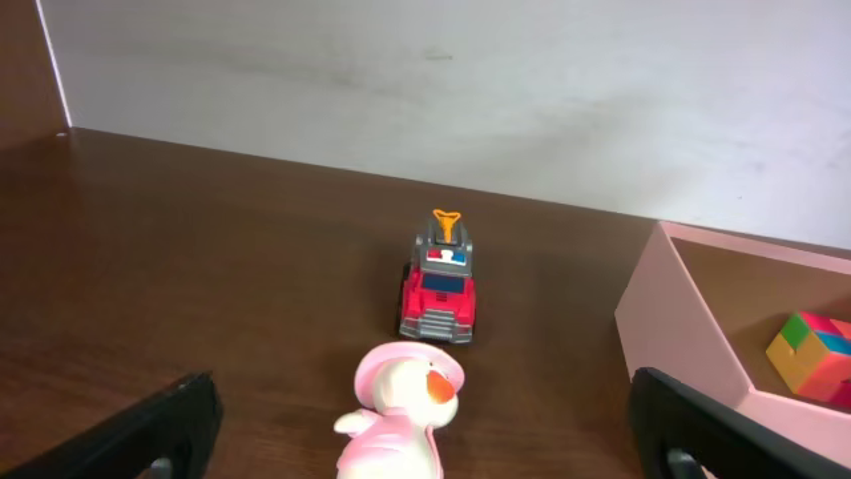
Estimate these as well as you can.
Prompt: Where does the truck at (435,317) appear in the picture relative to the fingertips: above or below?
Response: Above

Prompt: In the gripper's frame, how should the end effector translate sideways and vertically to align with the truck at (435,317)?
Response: Right 0.7 cm, down 12.0 cm

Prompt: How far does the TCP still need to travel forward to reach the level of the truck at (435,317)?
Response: 19.2 cm

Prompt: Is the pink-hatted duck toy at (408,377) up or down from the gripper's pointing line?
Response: Down

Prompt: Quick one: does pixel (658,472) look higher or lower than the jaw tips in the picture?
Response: Lower

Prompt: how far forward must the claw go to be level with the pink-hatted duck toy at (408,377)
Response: 11.0 cm

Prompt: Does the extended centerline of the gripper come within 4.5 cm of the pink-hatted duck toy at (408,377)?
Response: No

